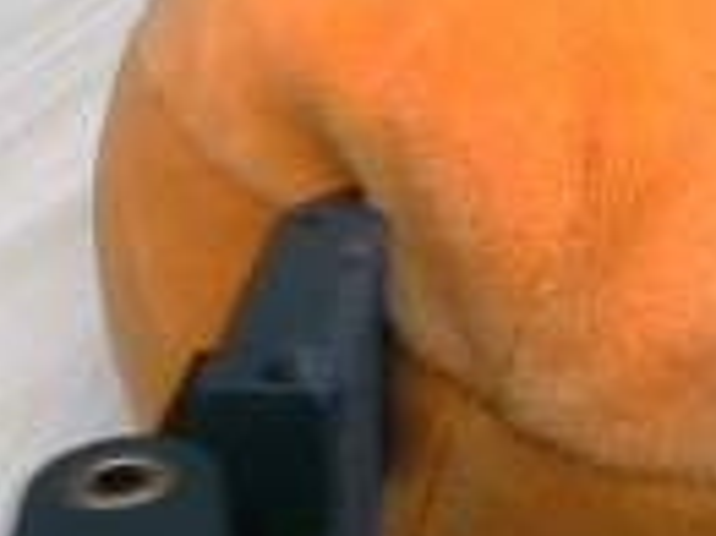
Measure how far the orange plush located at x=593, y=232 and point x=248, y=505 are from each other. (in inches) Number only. 1.3
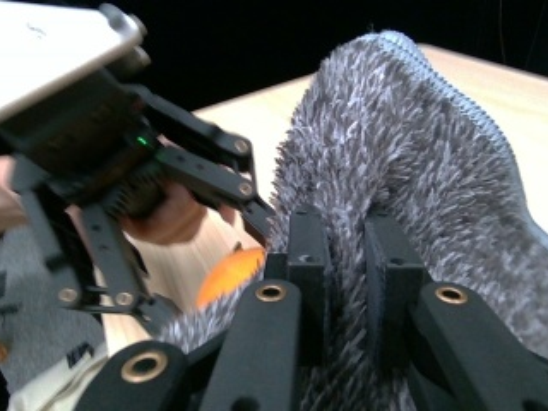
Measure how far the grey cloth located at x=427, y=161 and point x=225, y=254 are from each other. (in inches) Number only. 9.2
